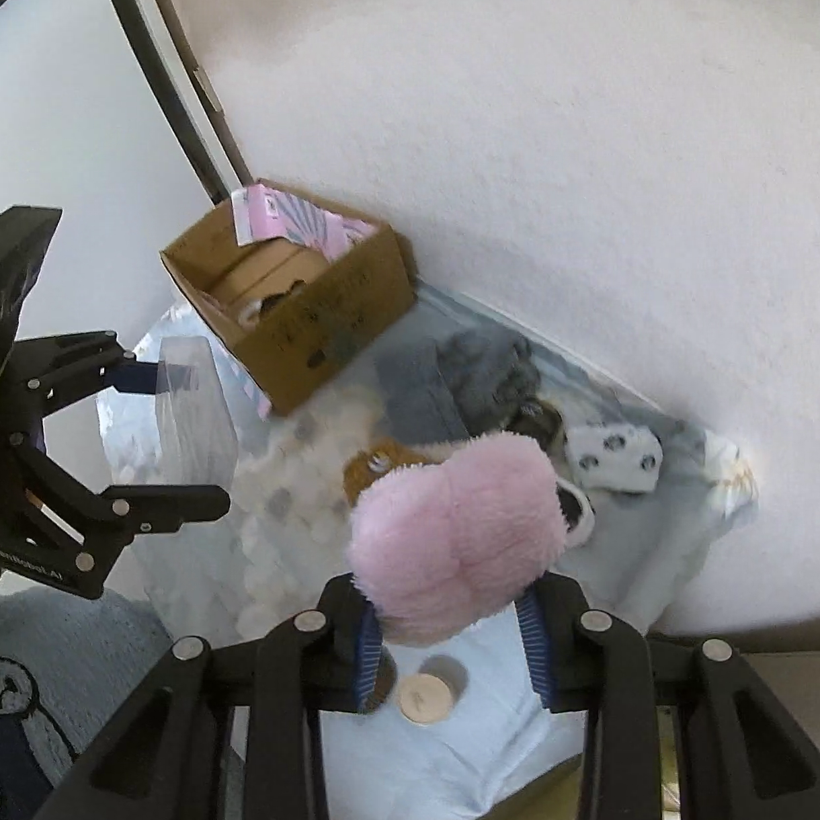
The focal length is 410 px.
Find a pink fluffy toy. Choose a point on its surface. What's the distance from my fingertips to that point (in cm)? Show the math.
Where the fingertips would meet: pixel (448, 545), depth ≈ 12.9 cm
Pink fluffy toy: pixel (460, 537), depth ≈ 8.6 cm
Ahead = object depth - fingertip depth = 8.6 - 12.9 = -4.3 cm
Right of the fingertips ≈ 0.2 cm
Down from the fingertips ≈ -1.4 cm
Straight-line distance = √(ahead² + right² + down²) = √((-4.3)² + 0.2² + (-1.4)²) = 4.5 cm
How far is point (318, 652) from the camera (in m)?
0.071
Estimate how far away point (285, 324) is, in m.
0.303
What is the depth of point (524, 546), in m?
0.090
